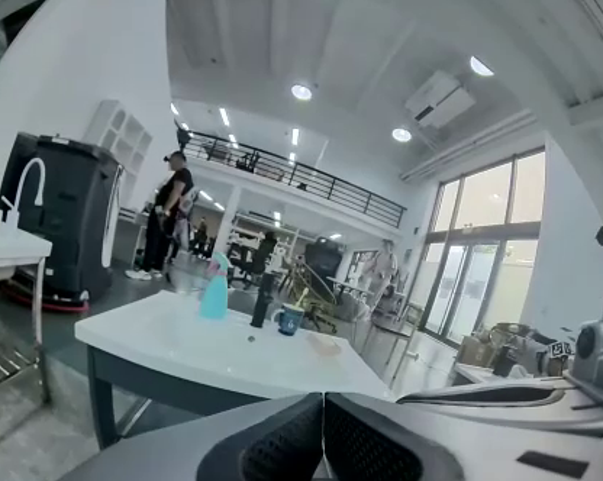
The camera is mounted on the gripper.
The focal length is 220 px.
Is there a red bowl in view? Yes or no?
No.
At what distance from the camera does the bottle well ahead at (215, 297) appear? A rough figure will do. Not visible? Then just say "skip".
0.6 metres.
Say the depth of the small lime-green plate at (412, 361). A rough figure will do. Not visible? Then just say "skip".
skip
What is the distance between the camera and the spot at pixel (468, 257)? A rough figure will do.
4.1 metres.
